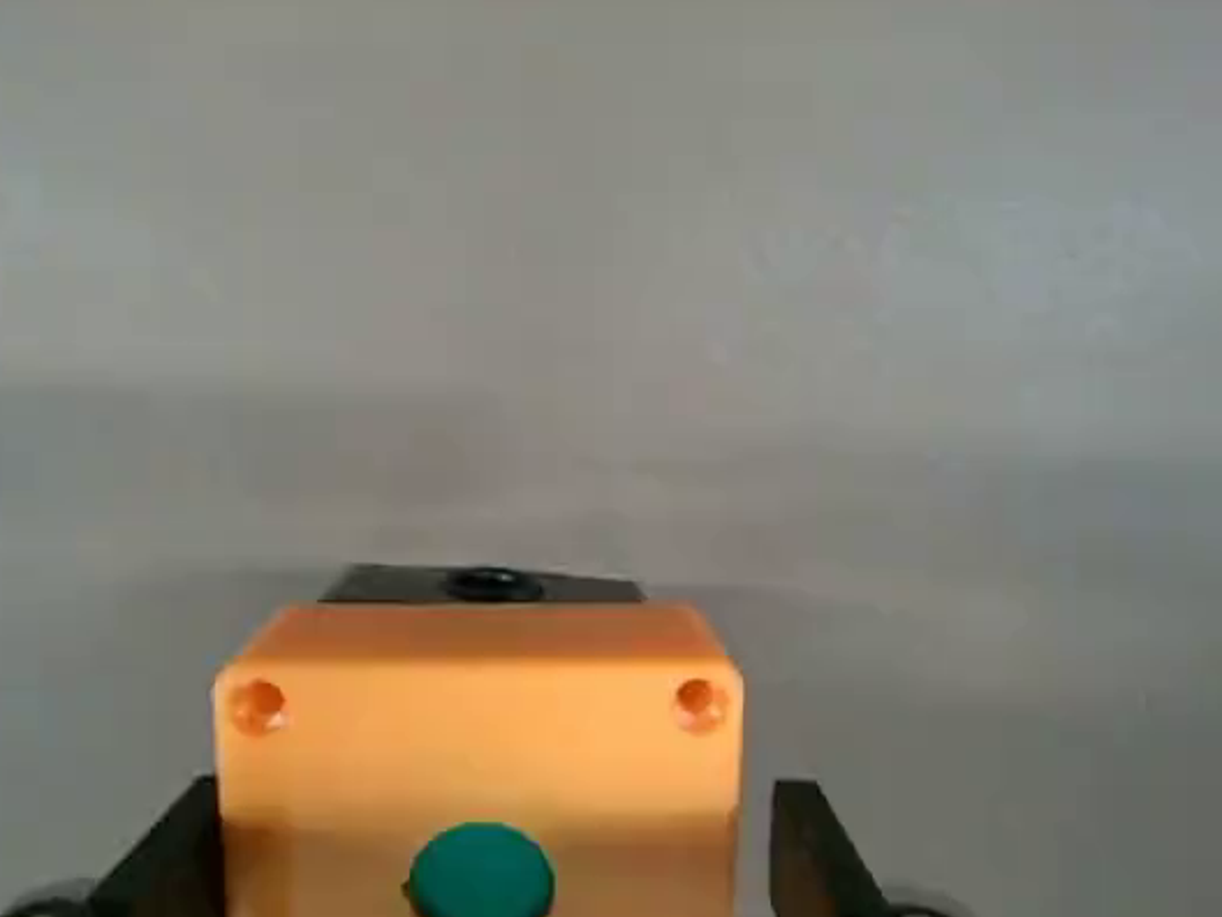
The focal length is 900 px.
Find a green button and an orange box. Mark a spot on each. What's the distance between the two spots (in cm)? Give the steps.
Green button: pixel (482, 876), depth ≈ 12.2 cm
Orange box: pixel (380, 725), depth ≈ 12.1 cm
Gap across the image ≈ 2.5 cm
Depth gap = 12.2 - 12.1 = 0.1 cm
Distance = sqrt(gap across the image^2 + depth gap^2) = sqrt(2.5^2 + 0.1^2) = 2.5 cm
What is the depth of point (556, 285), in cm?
20.1
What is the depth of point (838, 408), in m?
0.206
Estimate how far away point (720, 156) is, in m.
0.198
